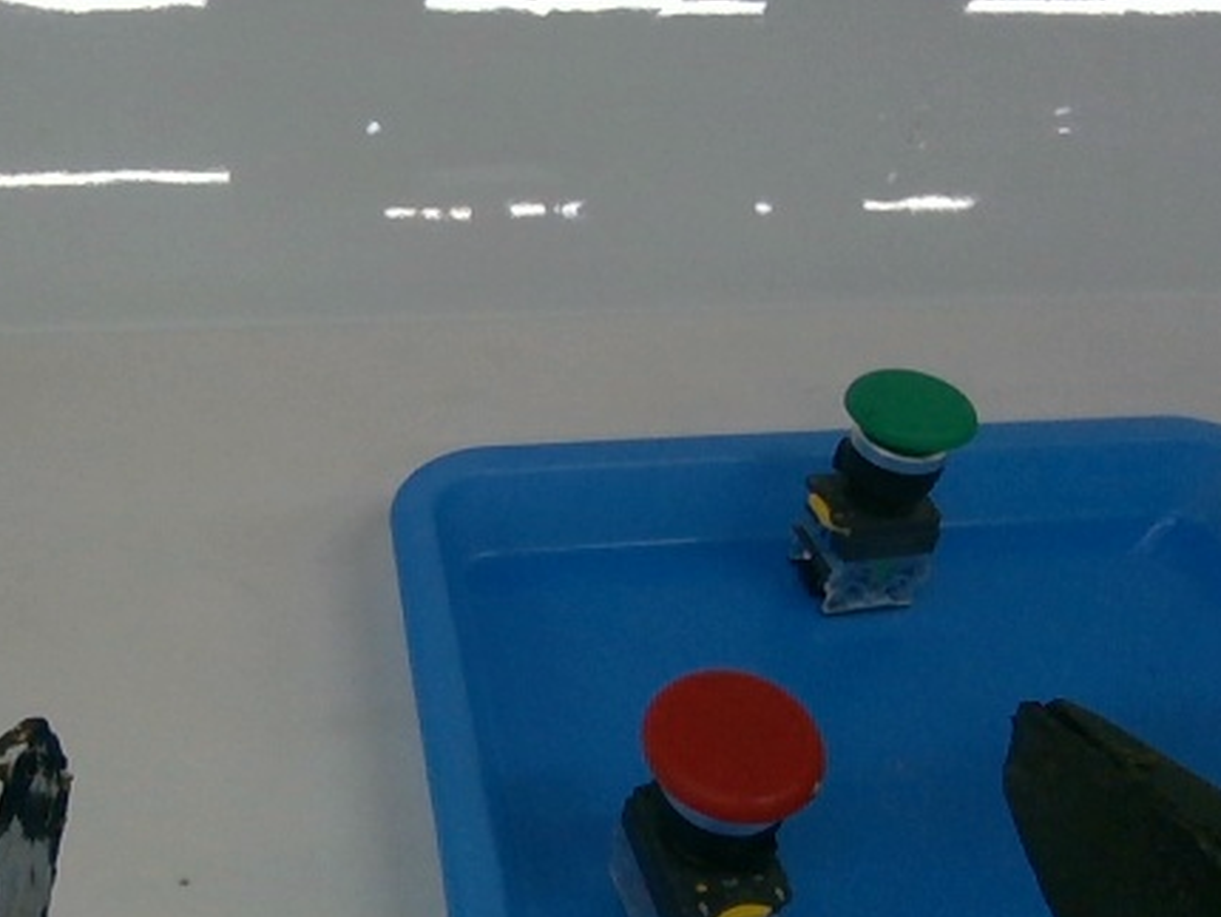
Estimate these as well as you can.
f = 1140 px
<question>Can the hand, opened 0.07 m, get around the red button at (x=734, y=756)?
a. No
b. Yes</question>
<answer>b</answer>
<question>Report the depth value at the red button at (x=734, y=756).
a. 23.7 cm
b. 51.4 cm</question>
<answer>a</answer>
